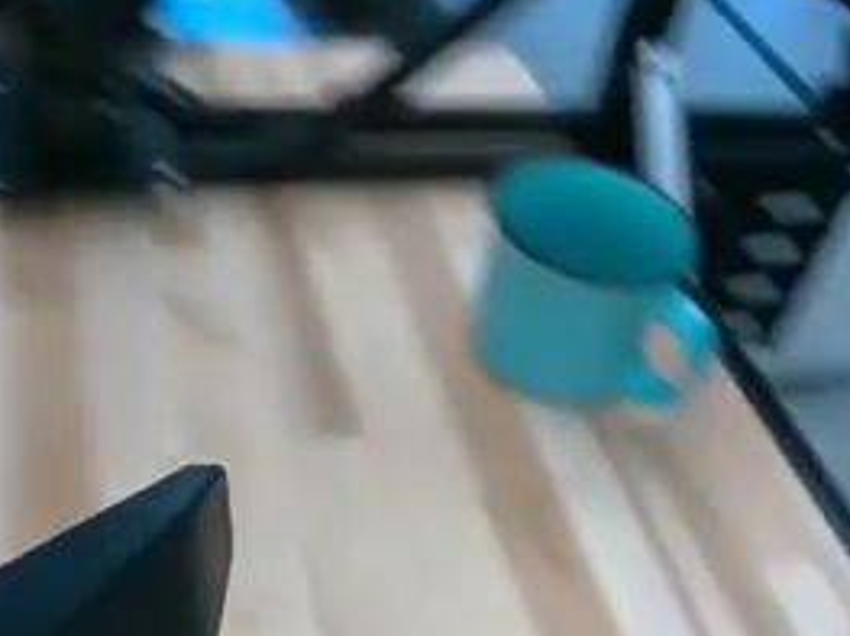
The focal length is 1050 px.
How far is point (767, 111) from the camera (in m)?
0.859
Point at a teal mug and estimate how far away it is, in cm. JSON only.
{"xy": [560, 279], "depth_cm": 51.9}
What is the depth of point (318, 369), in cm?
57.7
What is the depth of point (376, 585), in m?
0.479
